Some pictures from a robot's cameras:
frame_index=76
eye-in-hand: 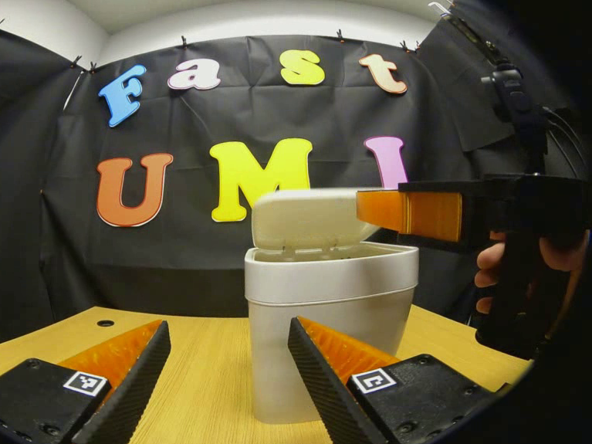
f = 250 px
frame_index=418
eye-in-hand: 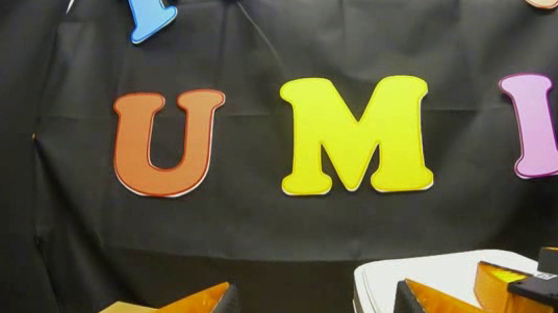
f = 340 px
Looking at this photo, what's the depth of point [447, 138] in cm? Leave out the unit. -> 66.7
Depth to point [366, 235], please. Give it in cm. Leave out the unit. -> 66.0
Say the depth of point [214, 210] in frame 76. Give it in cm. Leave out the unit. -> 70.5
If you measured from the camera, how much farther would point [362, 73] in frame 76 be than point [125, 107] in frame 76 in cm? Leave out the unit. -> 15.9
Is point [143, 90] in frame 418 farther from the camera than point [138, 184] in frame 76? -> yes
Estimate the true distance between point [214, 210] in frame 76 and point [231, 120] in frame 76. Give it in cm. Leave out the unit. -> 36.3
